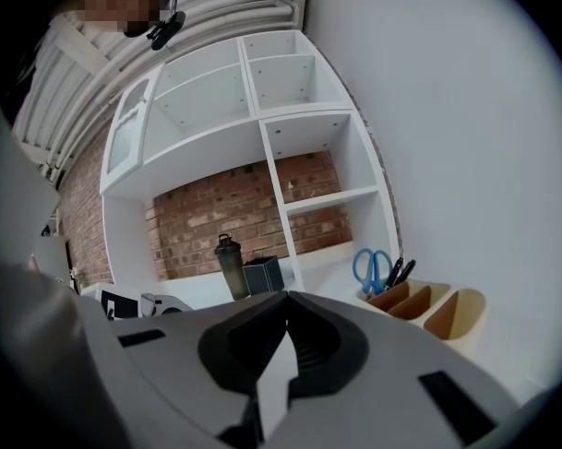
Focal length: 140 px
### How far is point (x=176, y=240) from me, looking through this camera? Answer in cm. Spell it out.
sixty-three centimetres

### Depth reading at point (x=196, y=146)? Answer in cm. Spell it out.
thirty-five centimetres

### How much extra distance from the camera does point (x=338, y=209) have compared with point (x=383, y=184)? Answer in cm. Spell it out.
thirty centimetres

